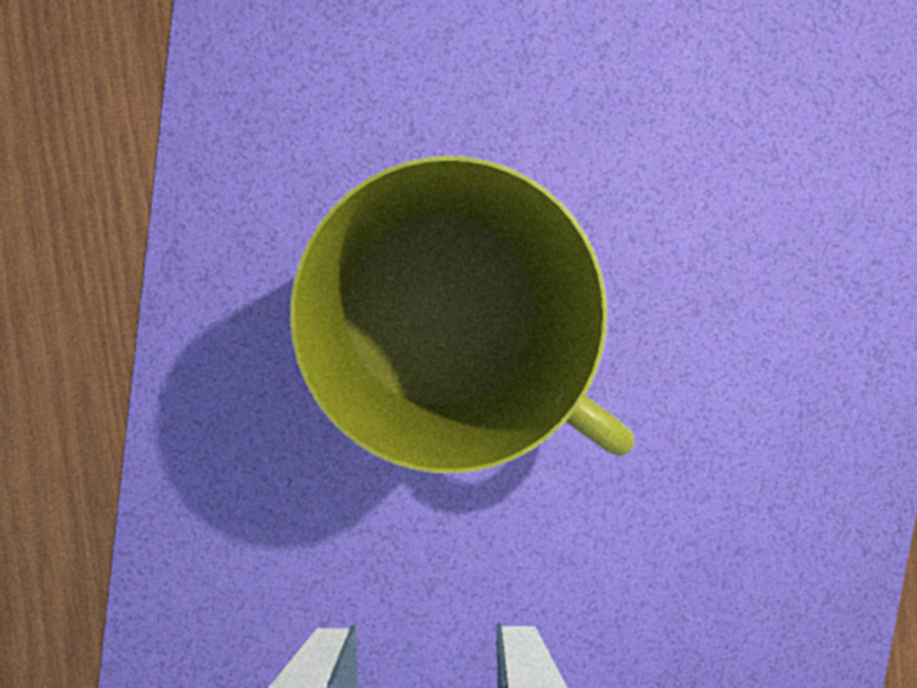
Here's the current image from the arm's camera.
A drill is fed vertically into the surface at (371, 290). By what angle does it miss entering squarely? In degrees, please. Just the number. 0
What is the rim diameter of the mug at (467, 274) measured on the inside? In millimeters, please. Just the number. 80
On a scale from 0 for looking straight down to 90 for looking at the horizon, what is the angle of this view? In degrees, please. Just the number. 5
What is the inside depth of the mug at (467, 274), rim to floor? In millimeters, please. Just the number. 92
